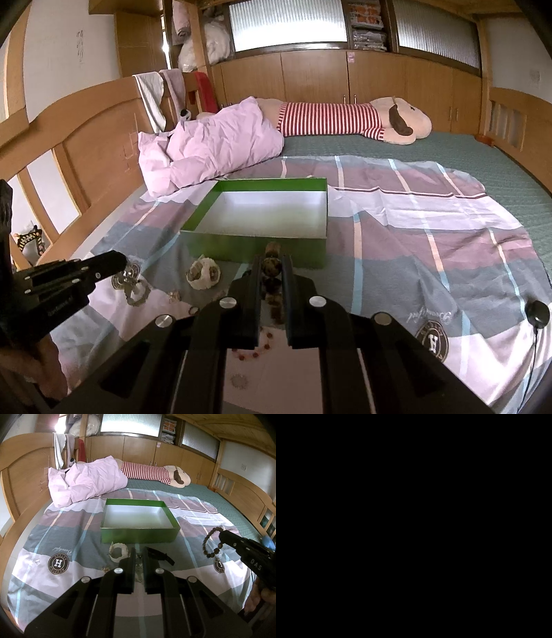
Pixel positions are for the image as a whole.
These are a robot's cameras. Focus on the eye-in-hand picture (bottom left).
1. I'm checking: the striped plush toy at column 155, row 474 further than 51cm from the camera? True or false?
True
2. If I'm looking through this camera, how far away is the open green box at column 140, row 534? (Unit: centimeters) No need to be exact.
About 34cm
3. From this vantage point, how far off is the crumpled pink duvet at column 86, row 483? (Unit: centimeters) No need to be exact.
About 53cm
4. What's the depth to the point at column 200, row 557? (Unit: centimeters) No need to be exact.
About 34cm
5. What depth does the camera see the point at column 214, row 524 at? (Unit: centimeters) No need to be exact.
About 54cm
